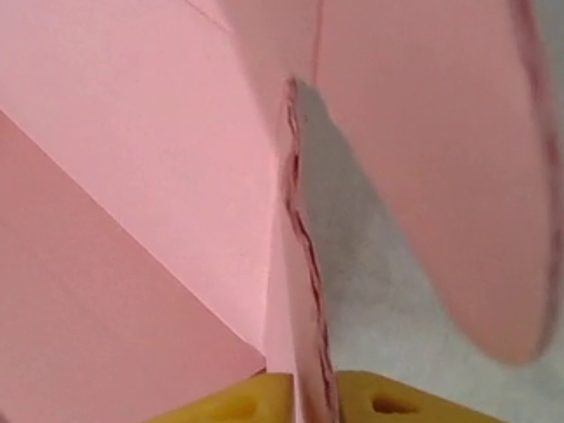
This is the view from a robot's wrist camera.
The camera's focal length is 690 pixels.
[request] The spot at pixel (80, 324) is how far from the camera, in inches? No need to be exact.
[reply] 9 inches
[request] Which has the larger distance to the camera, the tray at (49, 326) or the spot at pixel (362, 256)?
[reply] the tray at (49, 326)
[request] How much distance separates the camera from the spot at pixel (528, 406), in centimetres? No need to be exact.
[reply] 18 centimetres
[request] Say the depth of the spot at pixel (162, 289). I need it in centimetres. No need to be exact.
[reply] 22 centimetres
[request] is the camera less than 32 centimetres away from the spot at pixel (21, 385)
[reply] yes
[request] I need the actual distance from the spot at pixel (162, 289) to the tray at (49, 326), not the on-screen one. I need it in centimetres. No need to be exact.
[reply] 5 centimetres
